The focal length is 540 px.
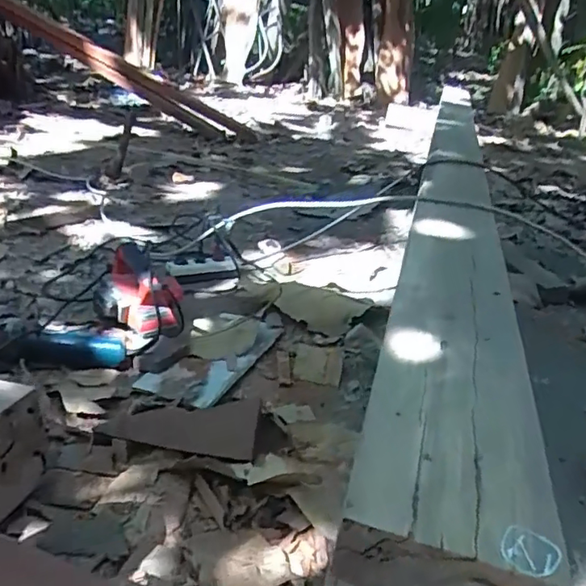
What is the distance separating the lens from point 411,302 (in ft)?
2.460

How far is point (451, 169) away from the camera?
4.736ft

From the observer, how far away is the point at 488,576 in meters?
0.395

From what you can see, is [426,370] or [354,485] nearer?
[354,485]

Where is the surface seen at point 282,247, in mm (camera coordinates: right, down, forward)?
(-28, -126, 1485)

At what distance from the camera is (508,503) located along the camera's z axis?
442mm

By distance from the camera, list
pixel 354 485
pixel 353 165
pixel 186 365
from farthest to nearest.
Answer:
pixel 353 165
pixel 186 365
pixel 354 485

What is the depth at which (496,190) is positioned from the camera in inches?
87.85

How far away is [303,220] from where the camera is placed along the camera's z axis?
5.824 feet

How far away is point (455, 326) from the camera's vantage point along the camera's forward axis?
2.284ft

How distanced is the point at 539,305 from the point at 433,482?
103.8 cm

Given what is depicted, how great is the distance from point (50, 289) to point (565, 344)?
118.7 centimetres

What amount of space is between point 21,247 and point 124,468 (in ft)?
2.756

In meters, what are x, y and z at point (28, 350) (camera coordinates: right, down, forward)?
(-0.465, 0.101, 0.948)

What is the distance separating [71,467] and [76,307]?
436mm

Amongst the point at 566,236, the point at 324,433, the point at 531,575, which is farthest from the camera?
the point at 566,236

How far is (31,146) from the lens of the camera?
2568 millimetres

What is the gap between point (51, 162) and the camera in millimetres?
2060

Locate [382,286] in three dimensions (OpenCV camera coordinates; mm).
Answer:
(238, -18, 1426)

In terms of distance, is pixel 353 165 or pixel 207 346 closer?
pixel 207 346

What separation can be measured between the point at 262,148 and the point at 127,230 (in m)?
1.249

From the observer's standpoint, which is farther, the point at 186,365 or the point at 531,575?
the point at 186,365

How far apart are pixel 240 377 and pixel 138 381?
183 mm
